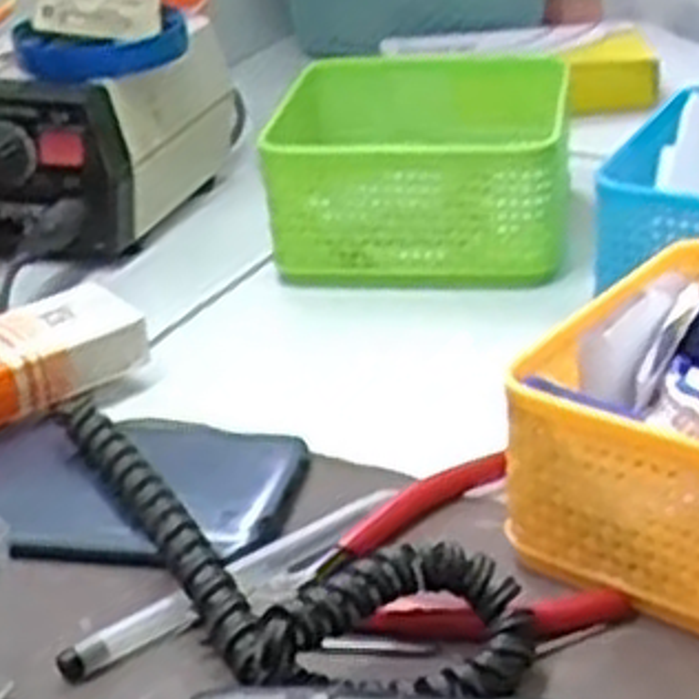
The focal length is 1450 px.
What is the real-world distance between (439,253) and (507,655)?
0.904ft

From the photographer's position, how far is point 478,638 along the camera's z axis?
1.331ft

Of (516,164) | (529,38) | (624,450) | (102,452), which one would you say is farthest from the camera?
(529,38)

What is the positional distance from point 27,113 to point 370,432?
20.9cm

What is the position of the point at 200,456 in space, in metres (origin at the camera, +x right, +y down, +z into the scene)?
(-0.052, 0.038, 0.509)

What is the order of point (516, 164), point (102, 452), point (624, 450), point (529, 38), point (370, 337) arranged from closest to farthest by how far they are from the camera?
point (624, 450) < point (102, 452) < point (516, 164) < point (370, 337) < point (529, 38)

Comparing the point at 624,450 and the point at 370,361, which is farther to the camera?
the point at 370,361

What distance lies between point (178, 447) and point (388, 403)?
18.2cm

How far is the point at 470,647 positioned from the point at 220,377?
30.3 centimetres

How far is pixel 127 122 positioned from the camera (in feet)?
2.181

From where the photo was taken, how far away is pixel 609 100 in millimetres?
846

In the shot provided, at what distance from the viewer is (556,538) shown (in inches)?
16.99

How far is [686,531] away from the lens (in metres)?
0.401

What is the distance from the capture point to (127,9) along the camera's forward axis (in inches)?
25.55

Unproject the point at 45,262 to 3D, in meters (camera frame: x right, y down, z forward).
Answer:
(-0.140, -0.040, 0.684)

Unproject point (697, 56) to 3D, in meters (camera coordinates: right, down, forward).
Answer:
(0.213, -0.179, 0.889)

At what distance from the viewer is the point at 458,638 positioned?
0.410 meters

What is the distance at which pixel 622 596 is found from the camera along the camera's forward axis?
0.419 meters

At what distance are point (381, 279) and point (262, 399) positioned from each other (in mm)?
92

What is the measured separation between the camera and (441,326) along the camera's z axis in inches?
25.63

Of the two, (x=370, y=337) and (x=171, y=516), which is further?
(x=370, y=337)

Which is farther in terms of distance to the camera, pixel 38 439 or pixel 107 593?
pixel 38 439

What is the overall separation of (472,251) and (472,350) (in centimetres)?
4.7
